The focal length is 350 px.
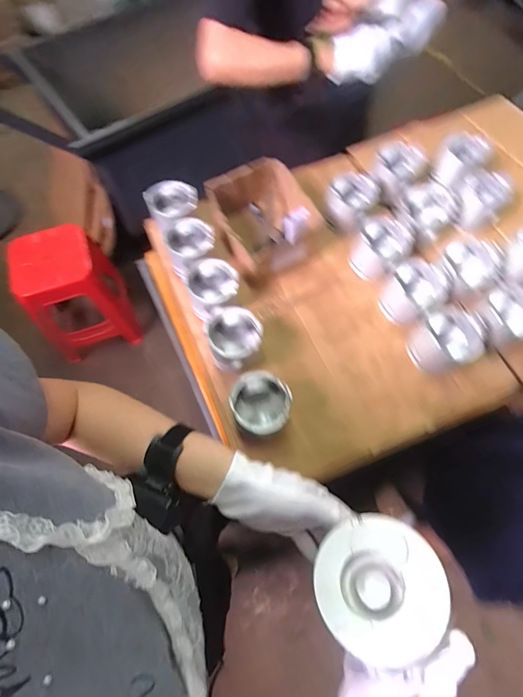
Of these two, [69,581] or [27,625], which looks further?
[69,581]

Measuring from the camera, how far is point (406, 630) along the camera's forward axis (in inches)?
9.12

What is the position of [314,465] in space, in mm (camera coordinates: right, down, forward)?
(87, 197, 591)

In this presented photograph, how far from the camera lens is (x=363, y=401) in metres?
0.620

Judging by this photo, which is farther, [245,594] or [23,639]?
[245,594]

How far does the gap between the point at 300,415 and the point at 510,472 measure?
42.3cm

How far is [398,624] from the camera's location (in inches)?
9.29

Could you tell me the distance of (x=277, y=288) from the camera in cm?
71.1

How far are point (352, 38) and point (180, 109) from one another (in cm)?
77.6

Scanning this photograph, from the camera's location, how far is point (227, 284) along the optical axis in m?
0.687

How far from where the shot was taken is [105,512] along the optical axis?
0.245m

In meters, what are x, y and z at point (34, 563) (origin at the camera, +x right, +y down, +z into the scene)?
(-0.134, 0.127, 0.201)

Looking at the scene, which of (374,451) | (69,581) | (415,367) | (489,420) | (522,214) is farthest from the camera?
(522,214)

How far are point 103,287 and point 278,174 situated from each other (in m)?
1.133

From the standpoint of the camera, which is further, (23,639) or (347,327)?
(347,327)

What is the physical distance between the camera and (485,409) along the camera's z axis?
2.047ft

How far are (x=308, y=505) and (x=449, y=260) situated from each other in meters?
0.545

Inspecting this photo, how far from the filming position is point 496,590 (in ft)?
2.457

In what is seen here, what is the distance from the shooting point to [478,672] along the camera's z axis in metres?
1.184

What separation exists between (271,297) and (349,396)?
242 mm

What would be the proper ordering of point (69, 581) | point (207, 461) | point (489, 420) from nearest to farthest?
point (69, 581) → point (207, 461) → point (489, 420)

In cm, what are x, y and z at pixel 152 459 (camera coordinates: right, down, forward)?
(-11.2, 11.5, 35.7)

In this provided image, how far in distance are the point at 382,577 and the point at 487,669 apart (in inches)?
57.00
